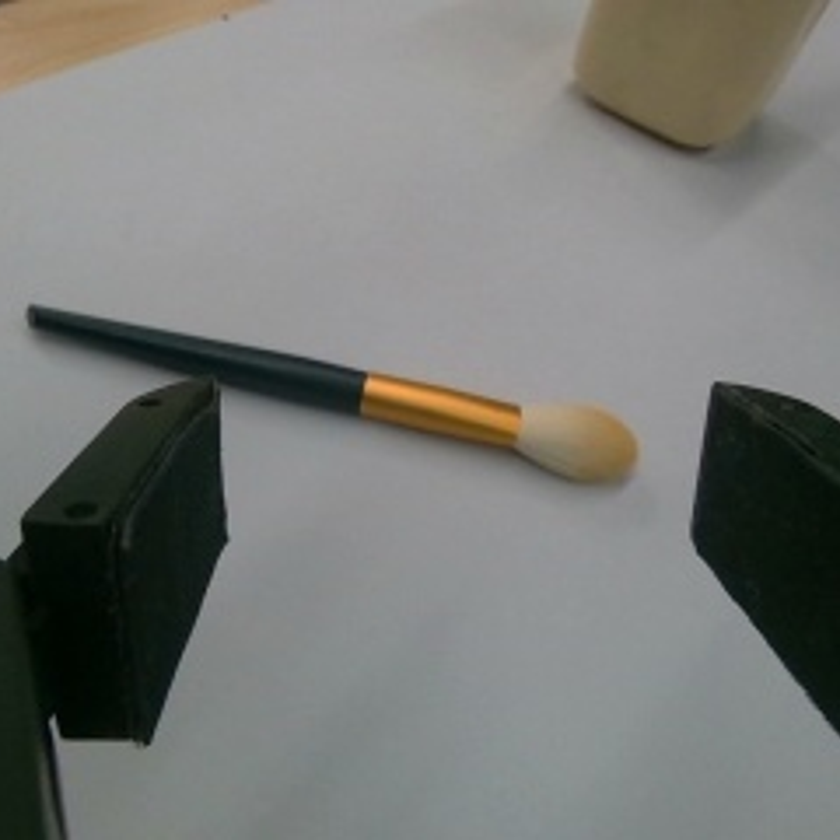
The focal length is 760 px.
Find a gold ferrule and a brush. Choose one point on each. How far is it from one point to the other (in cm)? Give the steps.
Gold ferrule: at (425, 407), depth ≈ 22.1 cm
Brush: at (572, 439), depth ≈ 21.6 cm
Difference in the image plane ≈ 4.3 cm
Depth difference = 22.1 − 21.6 = 0.5 cm
Straight-line distance = √(difference in the image plane² + depth difference²) = √(4.3² + 0.5²) = 4.3 cm
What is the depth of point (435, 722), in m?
0.177
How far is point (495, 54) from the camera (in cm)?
37.5
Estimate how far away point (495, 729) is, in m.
0.178
